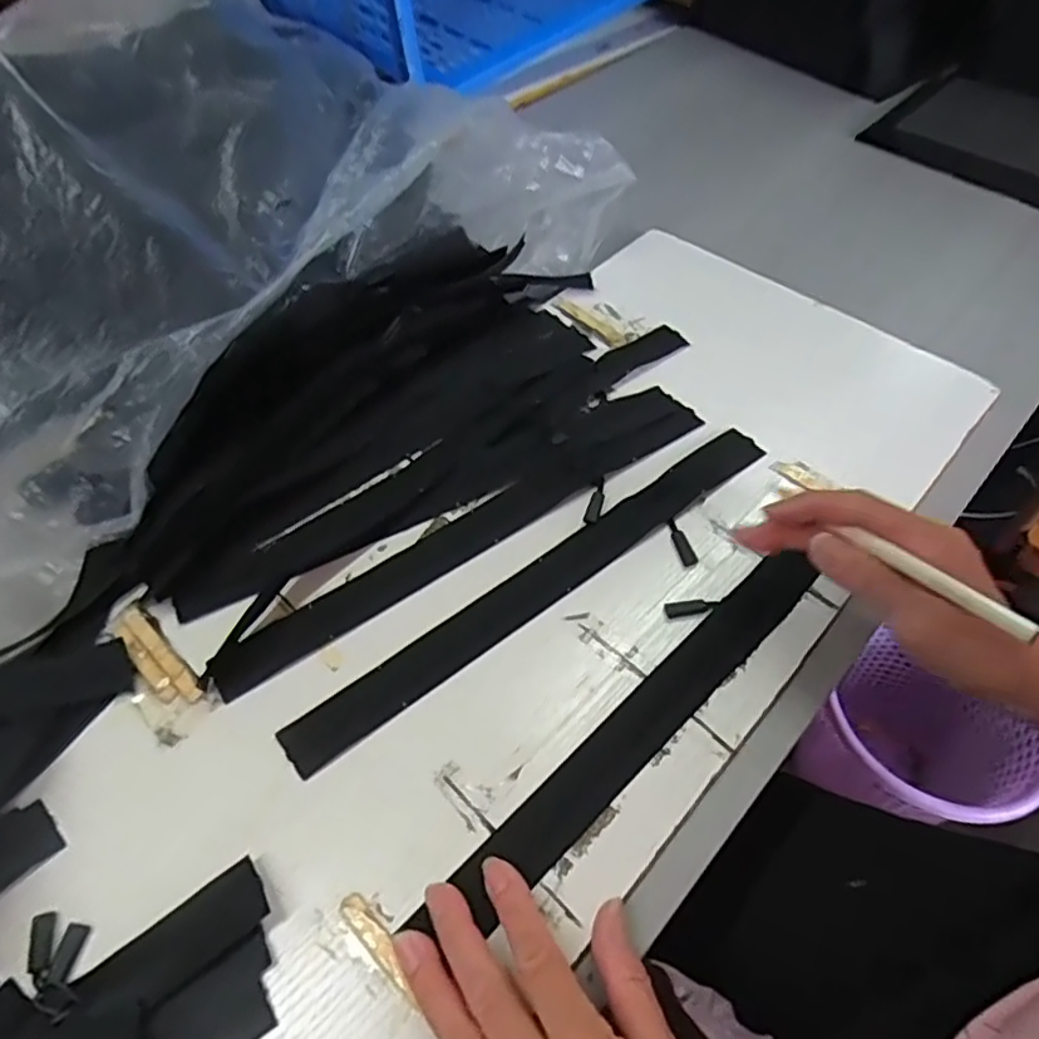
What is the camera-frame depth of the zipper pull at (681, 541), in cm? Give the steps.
Edge pixels: (670, 520), (693, 567)
Actual size across the view ≈ 3.2 cm
Size in pixels = √((693 - 670)² + (567 - 520)²) = 52 px
Focal length ≈ 720 px
Distance = focal length × actual size / size in pixels = 720 × 3.2 / 52 = 44.3 cm
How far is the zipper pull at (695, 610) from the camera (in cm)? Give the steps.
Edge pixels: (663, 610), (720, 602)
Actual size across the view ≈ 3.4 cm
Size in pixels = √((720 - 663)² + (610 - 602)²) = 58 px
Distance = focal length × actual size / size in pixels = 720 × 3.4 / 58 = 42.2 cm
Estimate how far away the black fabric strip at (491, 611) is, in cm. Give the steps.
Edge pixels: (288, 758), (745, 436)
Actual size across the view ≈ 33.7 cm
Size in pixels = √((745 - 288)² + (758 - 436)²) = 559 px
Distance = focal length × actual size / size in pixels = 720 × 33.7 / 559 = 43.4 cm
